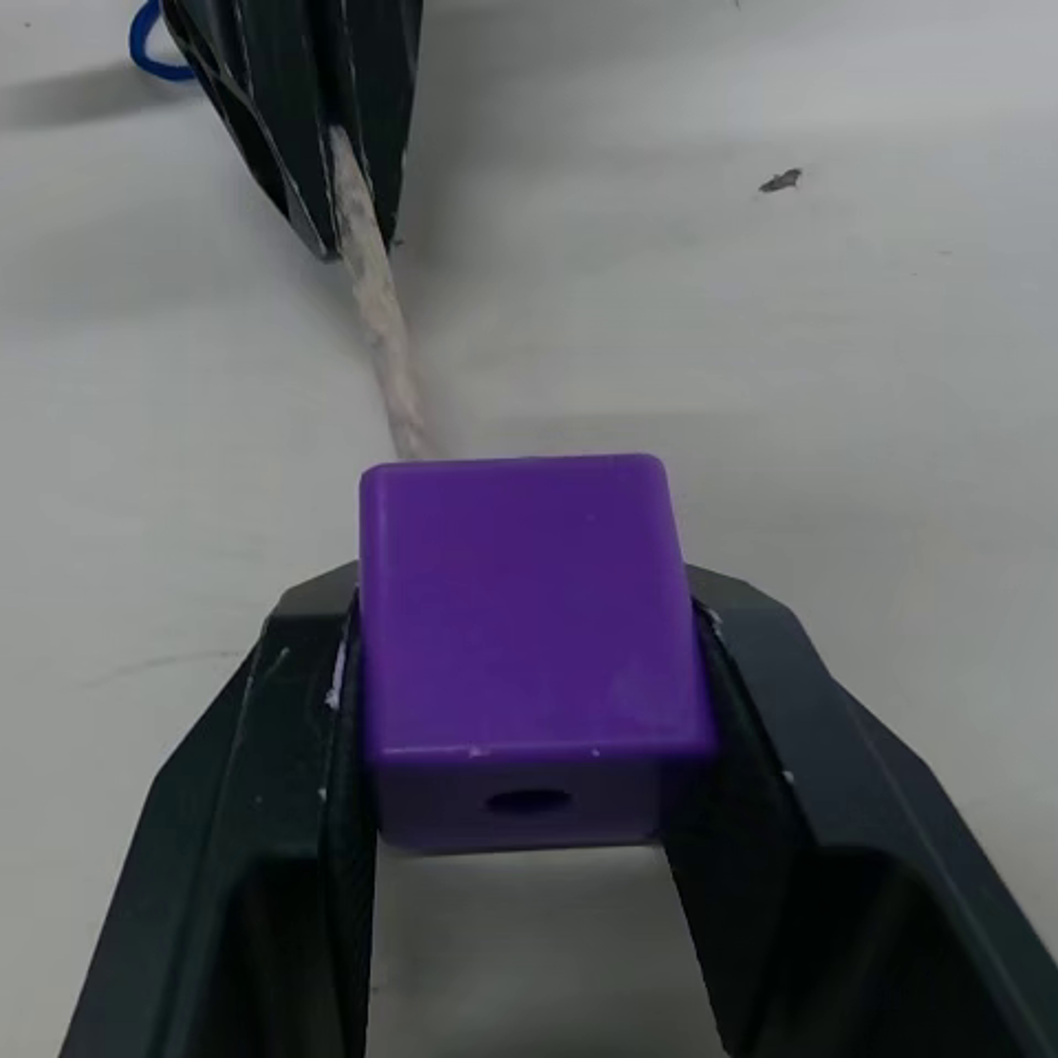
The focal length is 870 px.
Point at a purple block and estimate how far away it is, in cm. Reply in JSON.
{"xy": [538, 715], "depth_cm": 6.9}
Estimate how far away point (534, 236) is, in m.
0.134
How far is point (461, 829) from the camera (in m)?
0.082
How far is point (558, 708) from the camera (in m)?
0.069
